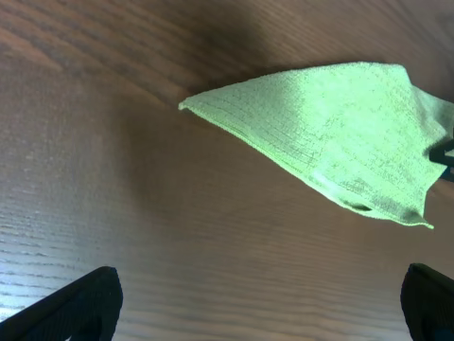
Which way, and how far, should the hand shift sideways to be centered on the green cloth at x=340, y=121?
Right by 0.089 m
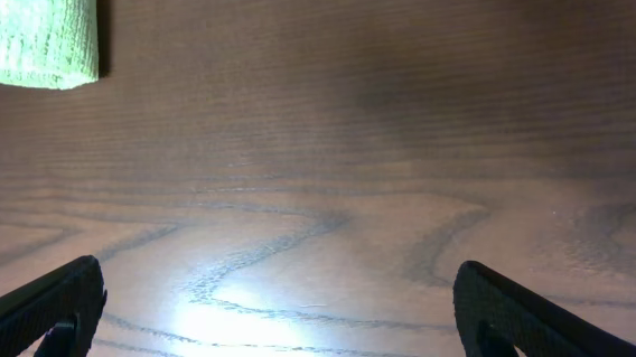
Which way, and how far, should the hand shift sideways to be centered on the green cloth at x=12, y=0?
Left by 0.187 m
